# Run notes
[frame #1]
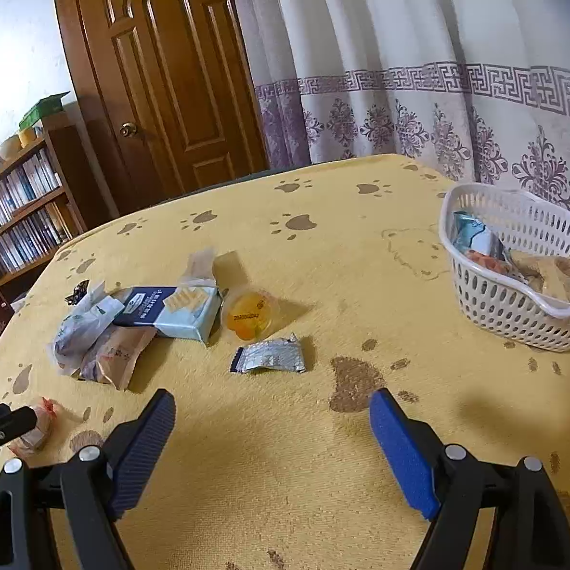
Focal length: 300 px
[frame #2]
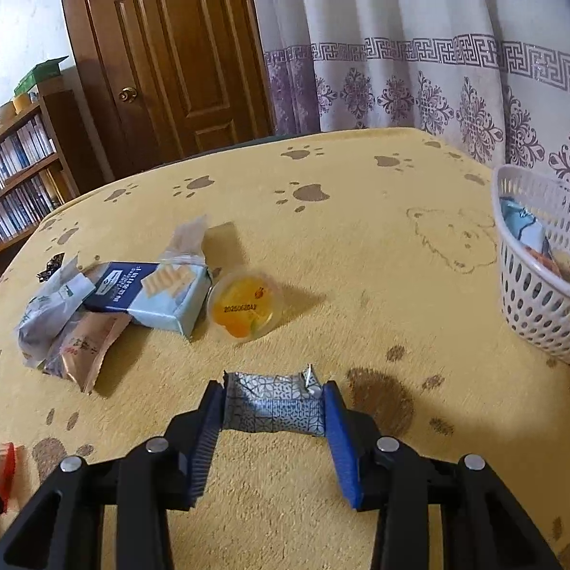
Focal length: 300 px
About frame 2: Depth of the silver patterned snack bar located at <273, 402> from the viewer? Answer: Roughly 11.8 centimeters.
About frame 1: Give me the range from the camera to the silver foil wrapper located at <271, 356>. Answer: That's 20.1 centimeters.
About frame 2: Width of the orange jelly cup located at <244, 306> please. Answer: Looks like 4.6 centimeters.
